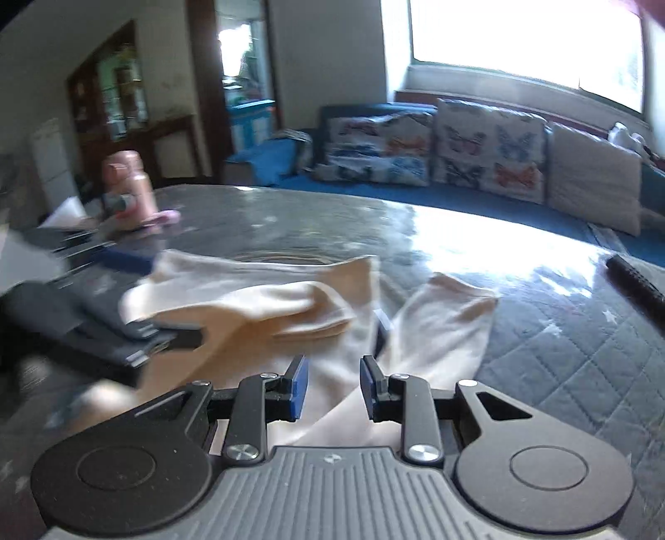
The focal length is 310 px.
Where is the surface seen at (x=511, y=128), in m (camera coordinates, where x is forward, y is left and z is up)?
(1.231, -0.915, 0.827)

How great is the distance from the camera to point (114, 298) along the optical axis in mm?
351

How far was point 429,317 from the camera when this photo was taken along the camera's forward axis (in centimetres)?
28.5

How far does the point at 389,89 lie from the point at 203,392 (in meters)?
2.037

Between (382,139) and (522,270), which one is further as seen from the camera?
(382,139)

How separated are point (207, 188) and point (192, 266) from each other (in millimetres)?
368

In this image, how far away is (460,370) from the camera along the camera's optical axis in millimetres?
228

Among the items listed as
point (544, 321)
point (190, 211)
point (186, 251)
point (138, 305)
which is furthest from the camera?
point (190, 211)

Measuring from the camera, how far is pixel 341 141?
1637 millimetres

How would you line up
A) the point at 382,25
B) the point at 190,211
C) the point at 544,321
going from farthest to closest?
the point at 382,25 → the point at 190,211 → the point at 544,321

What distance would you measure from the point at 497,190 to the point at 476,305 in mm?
1395

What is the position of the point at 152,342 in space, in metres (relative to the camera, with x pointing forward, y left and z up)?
(0.151, 0.101, -0.029)

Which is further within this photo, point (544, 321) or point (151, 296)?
point (151, 296)

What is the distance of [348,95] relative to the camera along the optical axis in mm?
1705

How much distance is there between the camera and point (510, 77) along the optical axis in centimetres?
160.3

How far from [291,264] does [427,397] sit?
1.034ft

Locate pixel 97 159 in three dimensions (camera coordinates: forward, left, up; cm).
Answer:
(304.0, 321.0, 178.3)

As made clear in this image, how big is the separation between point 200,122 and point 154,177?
0.892 meters

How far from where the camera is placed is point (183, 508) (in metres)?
0.038

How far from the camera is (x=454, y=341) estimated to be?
260 mm

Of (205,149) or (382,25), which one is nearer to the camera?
(382,25)

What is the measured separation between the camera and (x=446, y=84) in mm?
1848

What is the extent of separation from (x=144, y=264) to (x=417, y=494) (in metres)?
0.267
